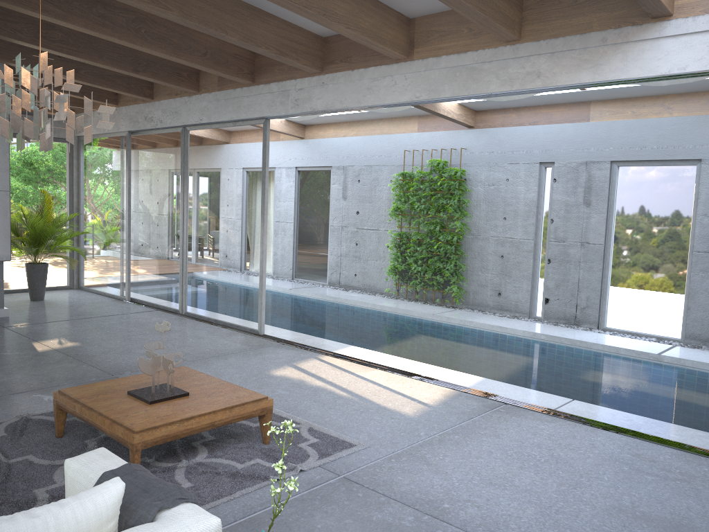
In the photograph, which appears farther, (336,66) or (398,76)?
(336,66)

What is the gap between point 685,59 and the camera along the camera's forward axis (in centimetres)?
436

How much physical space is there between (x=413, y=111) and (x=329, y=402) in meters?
6.93

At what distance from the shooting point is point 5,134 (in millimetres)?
3201

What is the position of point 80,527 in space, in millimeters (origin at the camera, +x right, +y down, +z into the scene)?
(-925, 883, 2074)

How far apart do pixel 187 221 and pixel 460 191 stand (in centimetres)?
449

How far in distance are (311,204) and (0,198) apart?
6.27 m

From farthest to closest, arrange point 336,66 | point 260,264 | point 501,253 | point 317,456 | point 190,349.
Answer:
point 501,253
point 260,264
point 190,349
point 336,66
point 317,456

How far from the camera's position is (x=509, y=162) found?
9.96 meters

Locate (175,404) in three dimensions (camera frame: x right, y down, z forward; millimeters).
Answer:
(-1180, 910, 4046)

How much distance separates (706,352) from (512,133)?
431cm

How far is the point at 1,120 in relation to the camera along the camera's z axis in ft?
10.4

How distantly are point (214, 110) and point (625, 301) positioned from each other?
6.38 metres

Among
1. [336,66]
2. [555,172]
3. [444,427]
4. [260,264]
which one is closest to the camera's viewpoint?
[444,427]

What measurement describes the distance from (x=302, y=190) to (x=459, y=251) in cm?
432

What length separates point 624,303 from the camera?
891 cm

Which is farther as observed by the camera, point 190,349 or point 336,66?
point 190,349

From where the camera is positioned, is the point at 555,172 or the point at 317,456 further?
the point at 555,172

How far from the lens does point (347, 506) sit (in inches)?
137

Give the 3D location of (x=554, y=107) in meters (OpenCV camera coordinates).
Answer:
(3.10, -2.46, 9.51)

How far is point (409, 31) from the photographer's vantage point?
5910 millimetres

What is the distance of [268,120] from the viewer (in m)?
7.63

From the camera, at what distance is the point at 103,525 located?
2.14 metres
